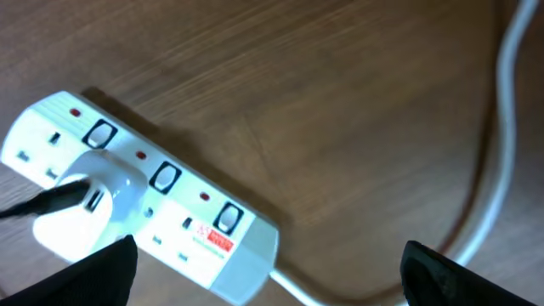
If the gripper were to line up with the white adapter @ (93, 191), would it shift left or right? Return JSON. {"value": "left"}
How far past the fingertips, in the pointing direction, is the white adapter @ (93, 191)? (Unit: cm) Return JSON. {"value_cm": 6.3}
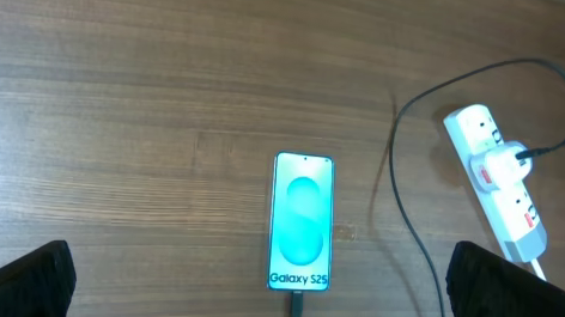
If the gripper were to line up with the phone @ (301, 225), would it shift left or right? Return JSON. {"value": "right"}
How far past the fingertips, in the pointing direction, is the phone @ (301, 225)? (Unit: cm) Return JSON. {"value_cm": 26.0}
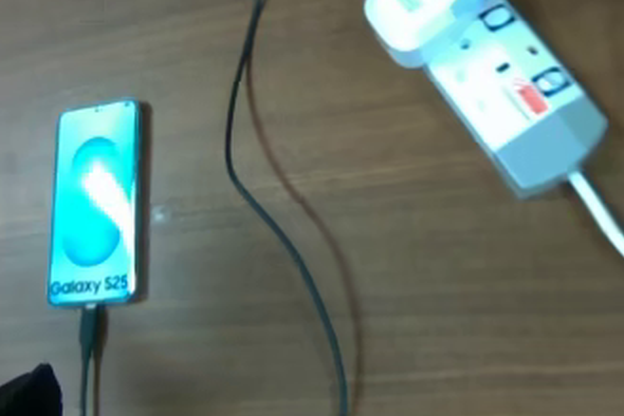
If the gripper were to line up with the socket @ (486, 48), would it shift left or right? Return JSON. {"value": "right"}
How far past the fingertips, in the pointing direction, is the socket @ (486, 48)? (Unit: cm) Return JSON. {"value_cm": 30.4}
